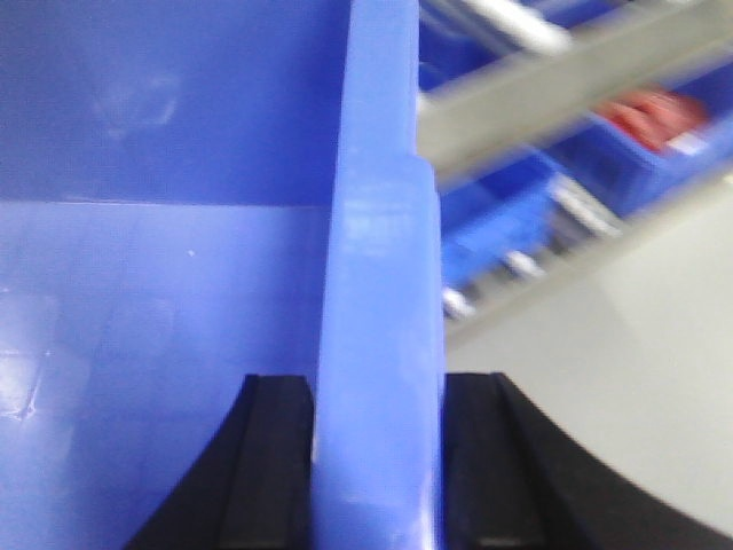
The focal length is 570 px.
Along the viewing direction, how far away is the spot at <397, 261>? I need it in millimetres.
The z-distance from the camera to the spot at <397, 261> is 107mm.
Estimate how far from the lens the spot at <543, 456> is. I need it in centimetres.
The spot at <543, 456> appears at a camera distance of 8.3cm.
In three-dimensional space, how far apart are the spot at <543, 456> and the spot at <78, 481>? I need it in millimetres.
The distance separating the spot at <543, 456> and the spot at <78, 481> is roughly 247mm.
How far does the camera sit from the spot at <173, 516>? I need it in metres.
The camera is separated from the spot at <173, 516> by 0.077m.
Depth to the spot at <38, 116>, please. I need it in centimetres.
The camera sees the spot at <38, 116> at a depth of 25.3cm.
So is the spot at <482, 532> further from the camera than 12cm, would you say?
no
